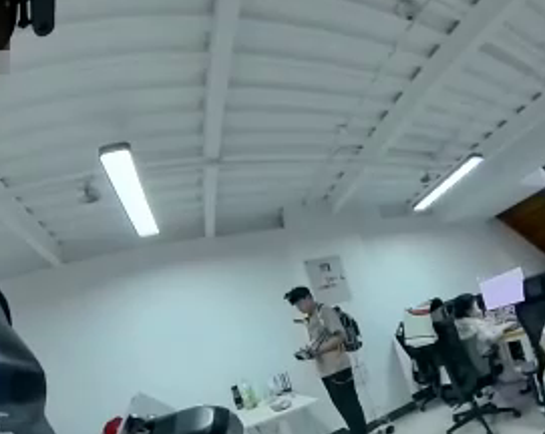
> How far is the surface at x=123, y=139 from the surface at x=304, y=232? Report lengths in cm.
I'd say 224.2 centimeters.
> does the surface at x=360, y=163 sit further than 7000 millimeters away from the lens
nope
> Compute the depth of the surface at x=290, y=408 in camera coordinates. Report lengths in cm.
It's about 204.9 centimeters away.
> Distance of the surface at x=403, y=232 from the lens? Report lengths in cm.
It's 408.6 centimeters away.
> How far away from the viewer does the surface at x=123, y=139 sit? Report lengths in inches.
It's roughly 92.4 inches from the lens.
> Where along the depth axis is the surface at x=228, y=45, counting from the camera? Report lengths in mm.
1811 millimeters or so.
